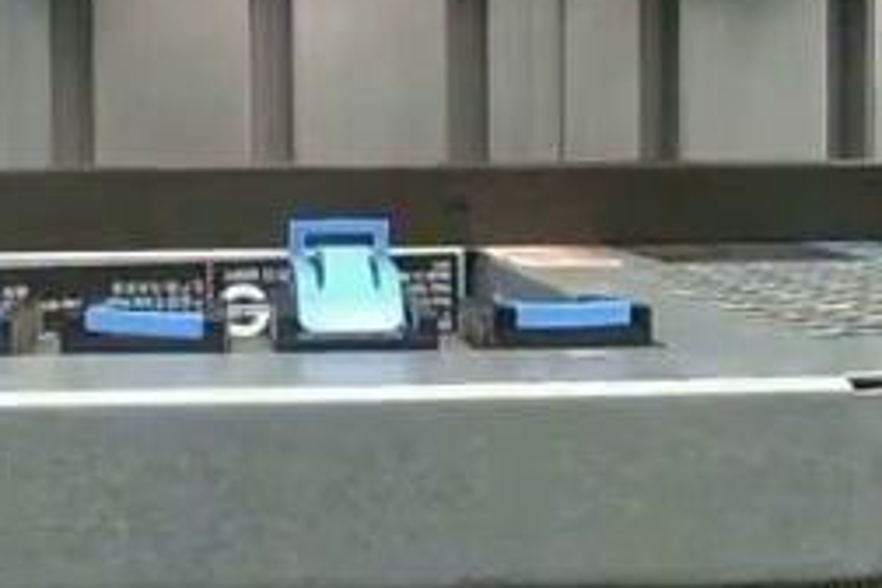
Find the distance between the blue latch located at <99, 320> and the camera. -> Approximately 5.1 inches.
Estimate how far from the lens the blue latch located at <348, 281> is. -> Approximately 5.6 inches.
